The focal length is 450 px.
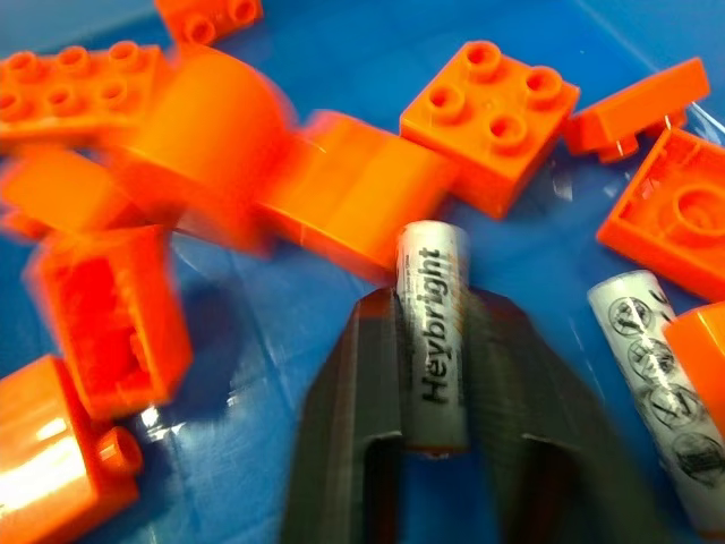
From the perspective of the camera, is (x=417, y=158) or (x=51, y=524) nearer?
(x=51, y=524)

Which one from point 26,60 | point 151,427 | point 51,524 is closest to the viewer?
point 51,524

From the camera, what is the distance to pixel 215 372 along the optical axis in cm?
10.2

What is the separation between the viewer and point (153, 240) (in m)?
0.10

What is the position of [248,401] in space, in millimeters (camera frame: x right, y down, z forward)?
(-25, 29, 100)

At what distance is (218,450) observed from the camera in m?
0.10

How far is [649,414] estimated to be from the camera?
88 mm

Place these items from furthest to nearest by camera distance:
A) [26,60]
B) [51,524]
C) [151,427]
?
[26,60] > [151,427] > [51,524]

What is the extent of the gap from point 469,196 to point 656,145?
0.143ft

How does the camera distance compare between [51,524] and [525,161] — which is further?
[525,161]

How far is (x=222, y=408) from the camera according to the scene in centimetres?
9.9

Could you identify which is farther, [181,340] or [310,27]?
[310,27]

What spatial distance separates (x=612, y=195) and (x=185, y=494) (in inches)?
4.88

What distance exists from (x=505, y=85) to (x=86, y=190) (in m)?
0.10

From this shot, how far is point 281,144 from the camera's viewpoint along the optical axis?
0.10 meters

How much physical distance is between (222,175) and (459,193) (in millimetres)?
59

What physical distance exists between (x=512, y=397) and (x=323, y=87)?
0.359ft

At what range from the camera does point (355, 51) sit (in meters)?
0.14

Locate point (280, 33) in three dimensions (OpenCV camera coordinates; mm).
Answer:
(-26, -80, 149)

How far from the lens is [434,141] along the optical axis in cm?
10.5

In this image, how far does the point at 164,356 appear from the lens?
0.09 m

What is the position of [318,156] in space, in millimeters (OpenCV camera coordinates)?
(-9, -27, 104)

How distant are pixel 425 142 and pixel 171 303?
0.07 meters
